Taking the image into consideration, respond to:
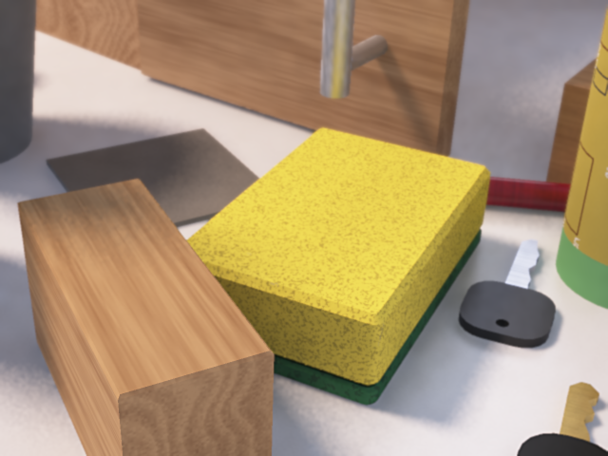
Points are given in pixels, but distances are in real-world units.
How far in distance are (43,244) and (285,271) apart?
0.209 feet

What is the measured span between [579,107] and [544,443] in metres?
0.152

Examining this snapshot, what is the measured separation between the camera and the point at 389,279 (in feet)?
0.811

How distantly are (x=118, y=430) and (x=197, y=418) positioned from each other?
1.6cm

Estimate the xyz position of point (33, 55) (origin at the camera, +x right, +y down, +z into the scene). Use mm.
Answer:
(-105, -67, 360)

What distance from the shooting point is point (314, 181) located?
29.4cm

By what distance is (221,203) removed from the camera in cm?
33.5

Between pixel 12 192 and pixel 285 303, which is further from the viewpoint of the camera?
pixel 12 192

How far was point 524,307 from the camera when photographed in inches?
11.16

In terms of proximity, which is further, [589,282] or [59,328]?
[589,282]

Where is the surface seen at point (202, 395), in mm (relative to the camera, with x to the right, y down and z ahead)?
(-20, 34, 188)

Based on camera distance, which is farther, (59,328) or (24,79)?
(24,79)

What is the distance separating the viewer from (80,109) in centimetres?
40.8

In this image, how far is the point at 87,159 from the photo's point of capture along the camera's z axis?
0.362 m

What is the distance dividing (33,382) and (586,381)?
152 millimetres

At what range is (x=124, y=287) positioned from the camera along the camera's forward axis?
210 millimetres

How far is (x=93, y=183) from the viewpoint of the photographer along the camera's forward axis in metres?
0.345
